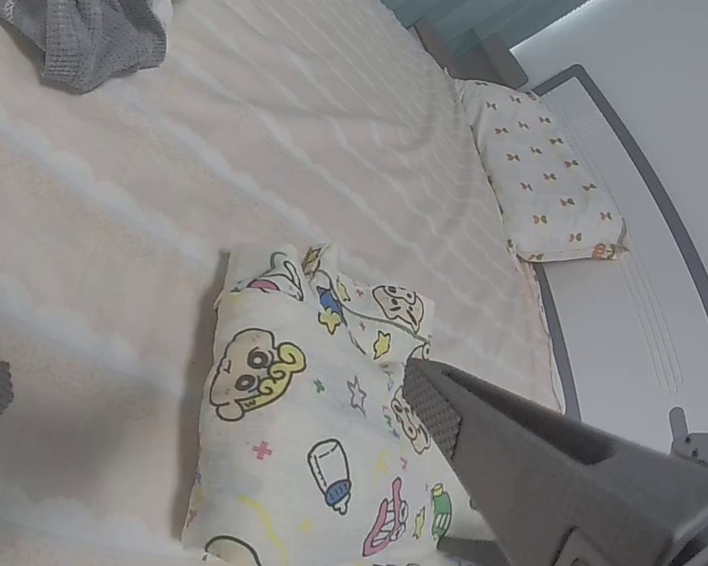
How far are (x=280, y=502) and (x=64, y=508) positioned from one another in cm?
8.6

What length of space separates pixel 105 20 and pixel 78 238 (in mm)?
144

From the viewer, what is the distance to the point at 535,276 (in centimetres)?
132.2

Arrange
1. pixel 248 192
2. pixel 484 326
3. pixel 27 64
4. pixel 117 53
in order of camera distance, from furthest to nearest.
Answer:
pixel 484 326
pixel 248 192
pixel 117 53
pixel 27 64

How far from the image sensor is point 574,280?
1262 millimetres

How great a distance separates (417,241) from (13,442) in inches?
18.98

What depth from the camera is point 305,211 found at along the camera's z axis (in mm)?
354

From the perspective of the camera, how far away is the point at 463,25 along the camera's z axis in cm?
157.9

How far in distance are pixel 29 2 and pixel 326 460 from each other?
0.276m

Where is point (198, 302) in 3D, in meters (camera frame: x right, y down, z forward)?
(-0.086, 0.013, 0.232)

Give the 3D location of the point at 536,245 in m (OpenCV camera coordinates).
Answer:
(0.478, -0.079, 1.128)

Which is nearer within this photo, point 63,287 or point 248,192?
point 63,287

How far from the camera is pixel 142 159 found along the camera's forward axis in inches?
8.66

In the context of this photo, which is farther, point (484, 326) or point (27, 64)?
point (484, 326)

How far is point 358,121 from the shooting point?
51.5 centimetres

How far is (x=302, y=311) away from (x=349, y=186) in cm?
24.1

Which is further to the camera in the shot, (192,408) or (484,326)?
(484,326)

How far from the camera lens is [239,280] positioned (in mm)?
222

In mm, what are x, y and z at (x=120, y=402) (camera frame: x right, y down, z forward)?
(-101, 60, 174)

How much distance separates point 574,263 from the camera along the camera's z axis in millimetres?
1279

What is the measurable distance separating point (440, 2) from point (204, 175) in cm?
163.8

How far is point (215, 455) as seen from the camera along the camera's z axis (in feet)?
0.572

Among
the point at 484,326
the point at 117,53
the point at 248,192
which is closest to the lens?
the point at 117,53
